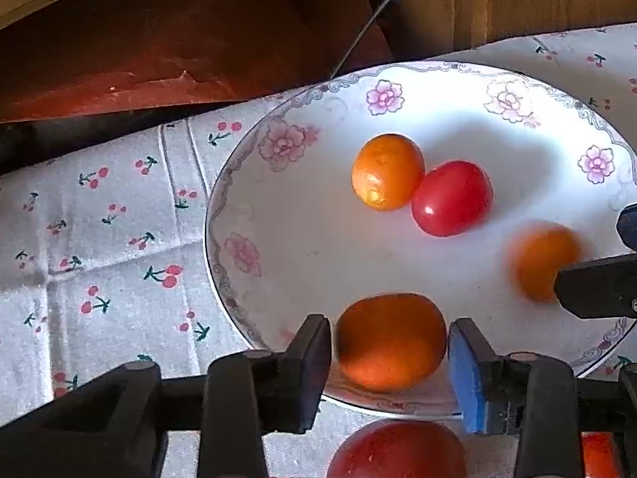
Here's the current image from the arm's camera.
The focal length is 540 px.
How wide is the dark red tomato near (452, 199), for grasping purposes (cm)?
=> 3.4 centimetres.
i need the depth for the cherry-print cloth near (61, 271)
Use cm.
=> 22.6 centimetres.
Let me know the depth of the dark red tomato near (452, 199). Use cm.
=> 21.4 centimetres.
